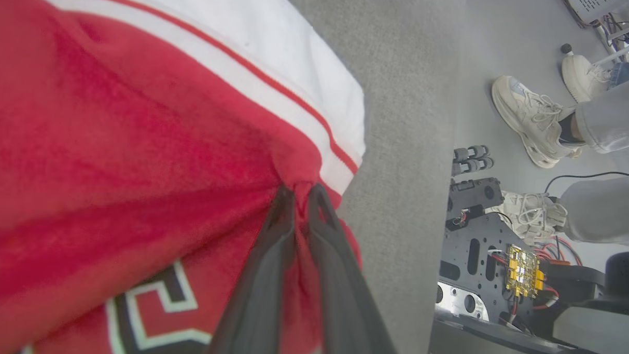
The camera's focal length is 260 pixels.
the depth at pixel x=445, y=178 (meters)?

0.167

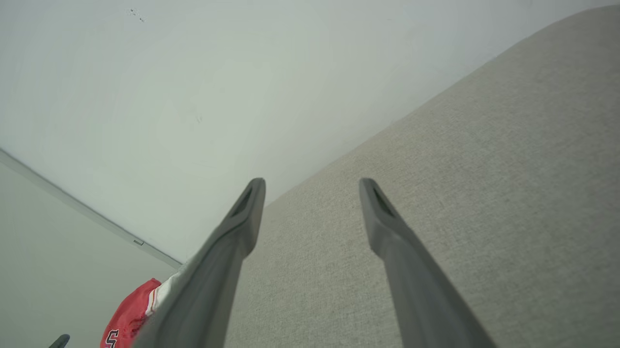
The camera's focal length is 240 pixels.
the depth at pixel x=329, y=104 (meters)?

0.604

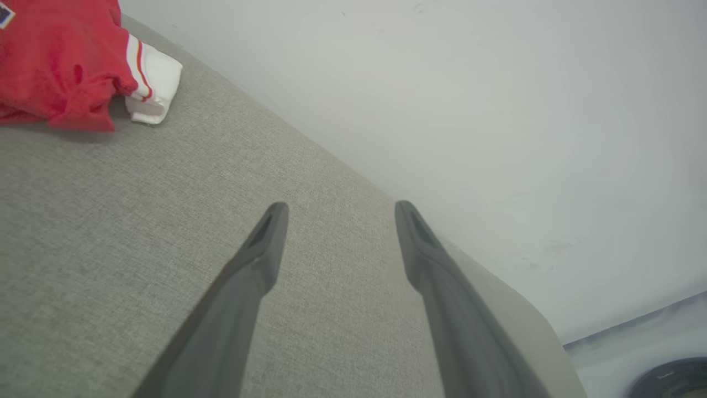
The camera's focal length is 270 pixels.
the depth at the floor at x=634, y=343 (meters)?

0.882

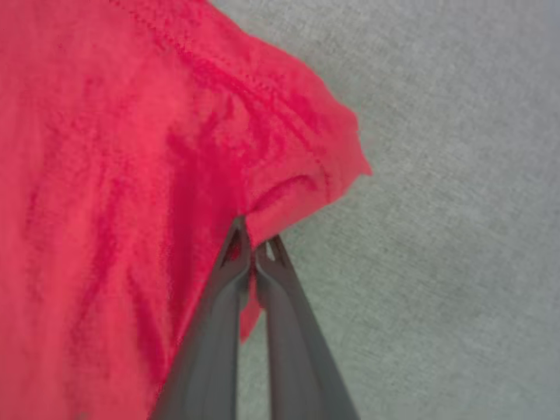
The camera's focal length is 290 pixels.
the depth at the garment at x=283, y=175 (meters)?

0.103

